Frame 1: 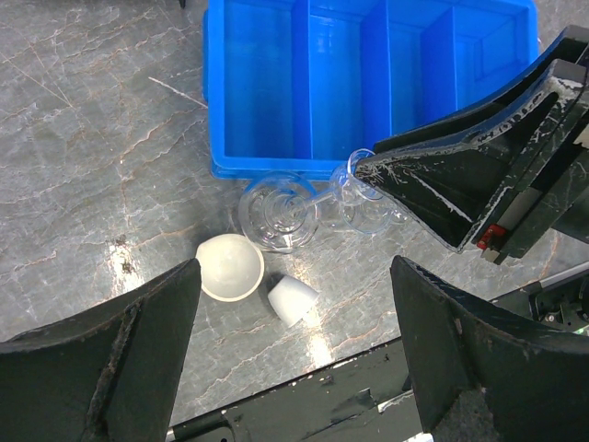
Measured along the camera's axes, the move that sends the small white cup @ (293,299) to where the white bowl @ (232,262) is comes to 2.3 inches left, 1.3 inches up and 0.1 inches forward.
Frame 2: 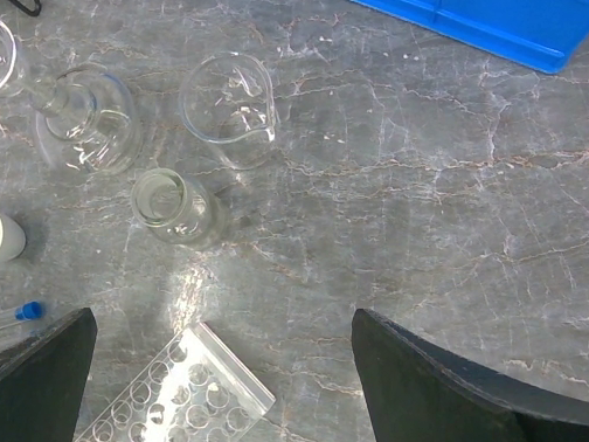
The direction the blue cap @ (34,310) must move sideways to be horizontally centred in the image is right.
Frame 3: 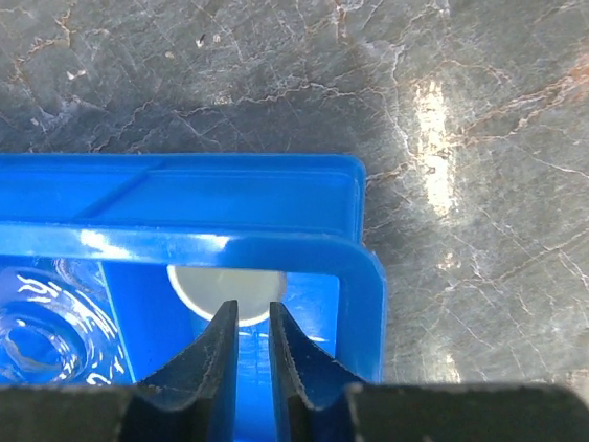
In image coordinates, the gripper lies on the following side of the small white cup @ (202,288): right.
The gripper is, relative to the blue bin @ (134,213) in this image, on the right.
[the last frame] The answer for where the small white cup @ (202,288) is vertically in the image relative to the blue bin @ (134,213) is down.
